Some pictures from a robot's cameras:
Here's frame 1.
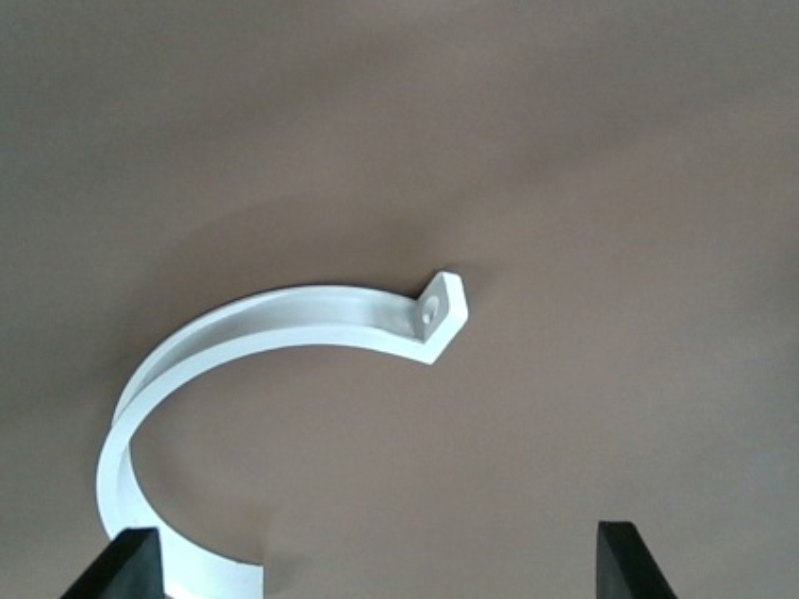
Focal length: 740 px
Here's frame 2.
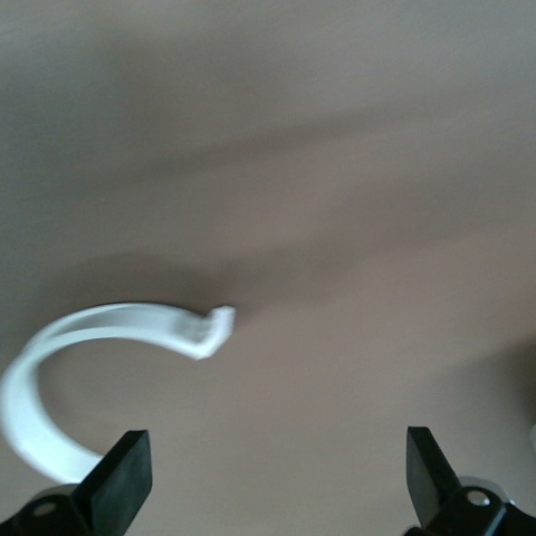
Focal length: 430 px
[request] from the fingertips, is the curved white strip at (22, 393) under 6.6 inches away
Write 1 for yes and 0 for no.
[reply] 0
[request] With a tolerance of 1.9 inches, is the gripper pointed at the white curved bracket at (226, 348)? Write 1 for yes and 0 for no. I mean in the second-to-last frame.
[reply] 0
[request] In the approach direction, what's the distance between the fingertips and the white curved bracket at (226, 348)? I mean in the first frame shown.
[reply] Roughly 3.1 inches.
